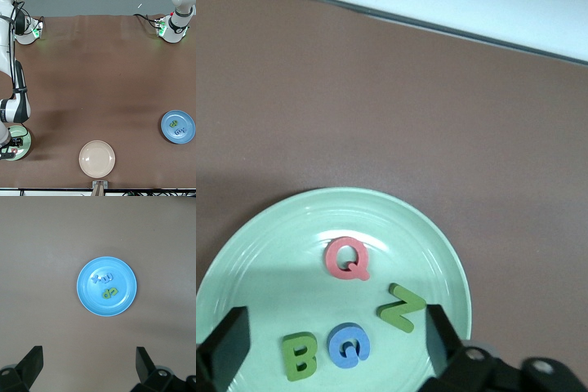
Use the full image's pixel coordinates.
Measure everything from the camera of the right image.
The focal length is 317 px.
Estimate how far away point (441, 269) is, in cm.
24.3
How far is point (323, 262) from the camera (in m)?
0.23
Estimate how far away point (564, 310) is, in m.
0.29
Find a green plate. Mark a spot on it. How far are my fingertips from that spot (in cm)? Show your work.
Where the fingertips would meet: pixel (337, 312), depth ≈ 16.4 cm
Green plate: pixel (257, 261), depth ≈ 22.0 cm
Forward = object depth - fingertip depth = 22.0 - 16.4 = 5.6 cm
Right of the fingertips ≈ -5.9 cm
Down from the fingertips ≈ -1.5 cm
Distance = √(forward² + right² + down²) = √(5.6² + (-5.9)² + (-1.5)²) = 8.3 cm
